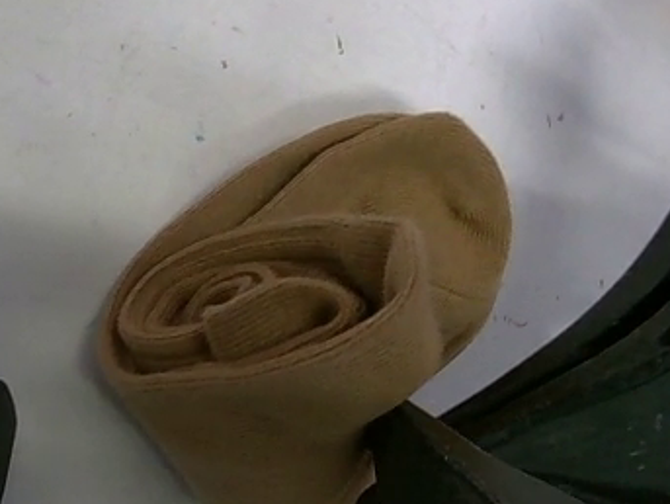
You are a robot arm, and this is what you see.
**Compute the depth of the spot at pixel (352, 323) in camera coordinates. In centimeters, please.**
13.7

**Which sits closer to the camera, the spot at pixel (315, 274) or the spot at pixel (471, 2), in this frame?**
spot at pixel (315, 274)

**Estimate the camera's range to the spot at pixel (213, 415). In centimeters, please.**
14.0

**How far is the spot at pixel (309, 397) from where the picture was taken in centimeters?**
13.4

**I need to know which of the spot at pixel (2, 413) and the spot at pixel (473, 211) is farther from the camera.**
spot at pixel (473, 211)

